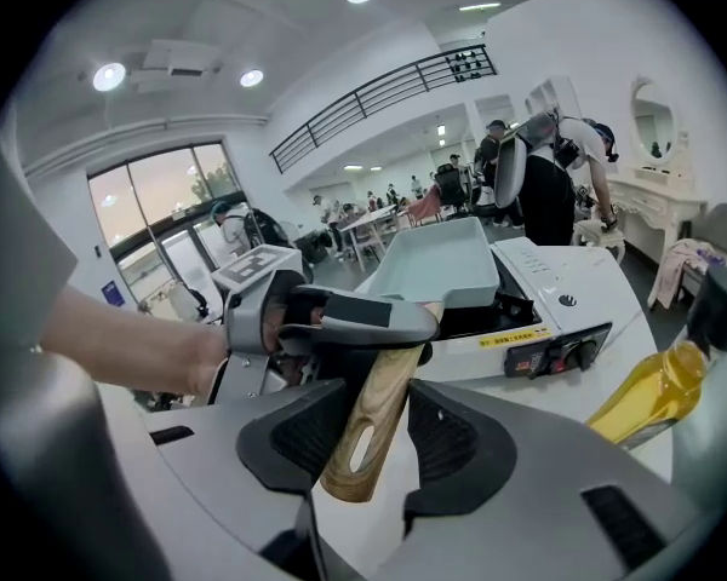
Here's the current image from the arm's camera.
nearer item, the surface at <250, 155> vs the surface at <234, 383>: the surface at <234, 383>
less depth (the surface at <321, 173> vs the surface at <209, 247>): the surface at <209, 247>
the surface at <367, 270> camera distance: 9.6ft
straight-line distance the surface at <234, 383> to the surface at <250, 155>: 20.7ft
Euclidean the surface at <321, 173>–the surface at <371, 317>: 19.4ft
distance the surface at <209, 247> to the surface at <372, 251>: 12.3ft
